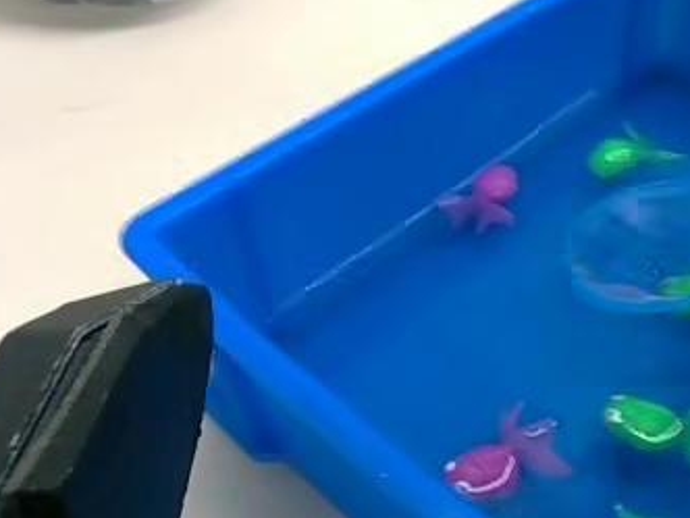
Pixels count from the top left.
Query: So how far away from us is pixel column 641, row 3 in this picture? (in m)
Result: The estimated depth of pixel column 641, row 3 from the camera is 0.36 m.
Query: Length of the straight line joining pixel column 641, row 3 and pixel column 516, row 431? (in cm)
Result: The direct distance between pixel column 641, row 3 and pixel column 516, row 431 works out to 22 cm.
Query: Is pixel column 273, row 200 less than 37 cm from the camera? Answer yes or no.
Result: Yes
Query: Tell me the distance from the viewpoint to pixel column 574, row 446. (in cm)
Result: The z-distance from the camera to pixel column 574, row 446 is 24 cm.
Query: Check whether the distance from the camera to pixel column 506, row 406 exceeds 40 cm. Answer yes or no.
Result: No
